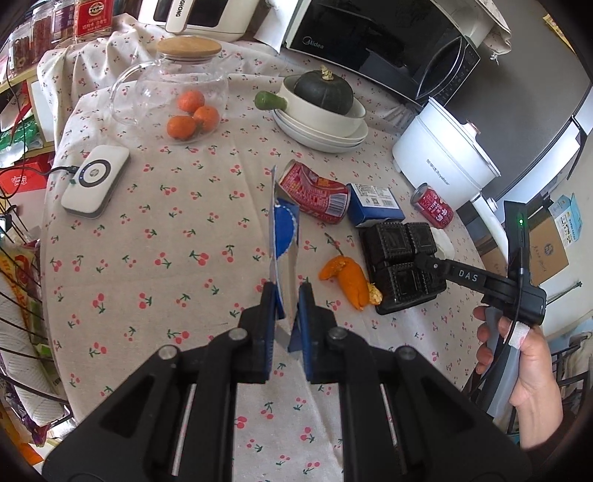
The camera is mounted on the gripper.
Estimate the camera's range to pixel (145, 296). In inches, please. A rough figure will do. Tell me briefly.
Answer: Around 6 in.
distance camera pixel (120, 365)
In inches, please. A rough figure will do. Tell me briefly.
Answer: Depth: 5 in.
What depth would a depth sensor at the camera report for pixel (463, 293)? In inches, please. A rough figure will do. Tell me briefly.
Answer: Estimated at 12 in.
